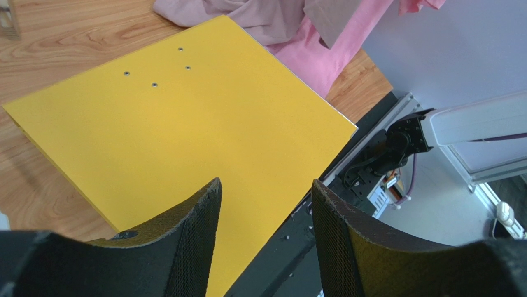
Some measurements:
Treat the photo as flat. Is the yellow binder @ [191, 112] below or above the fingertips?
above
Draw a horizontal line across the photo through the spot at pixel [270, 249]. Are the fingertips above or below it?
above
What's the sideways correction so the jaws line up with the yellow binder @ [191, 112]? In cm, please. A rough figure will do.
left by 9
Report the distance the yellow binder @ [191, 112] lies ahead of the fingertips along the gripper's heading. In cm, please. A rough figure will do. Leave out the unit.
16
